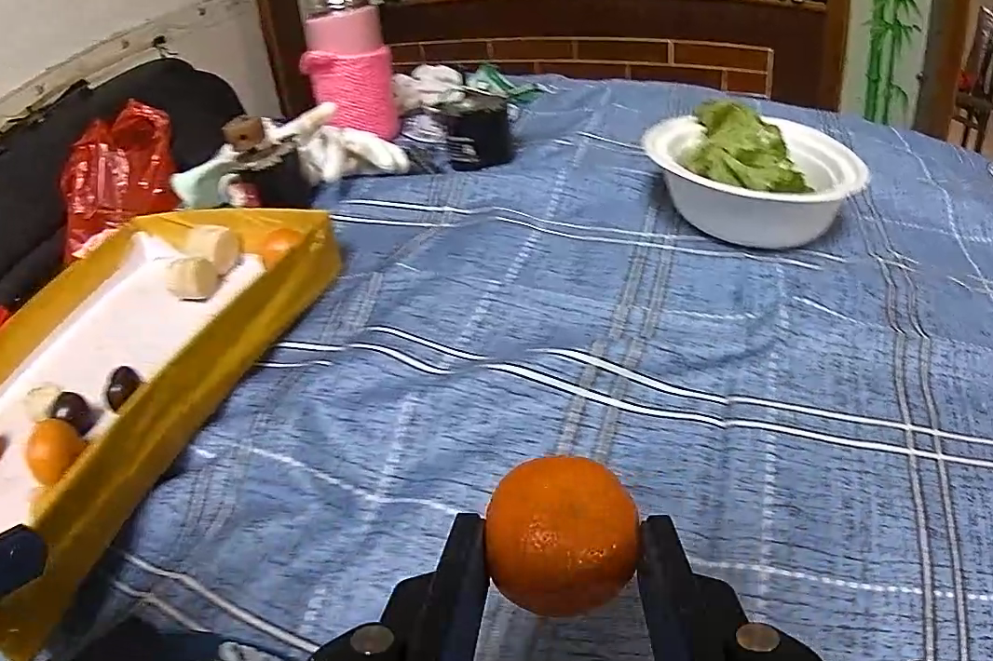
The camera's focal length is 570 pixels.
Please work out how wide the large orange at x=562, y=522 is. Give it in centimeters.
3.1
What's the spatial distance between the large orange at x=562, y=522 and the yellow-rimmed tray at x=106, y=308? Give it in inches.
16.6
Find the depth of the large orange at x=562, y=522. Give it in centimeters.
11.2
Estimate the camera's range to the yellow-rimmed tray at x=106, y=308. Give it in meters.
0.336
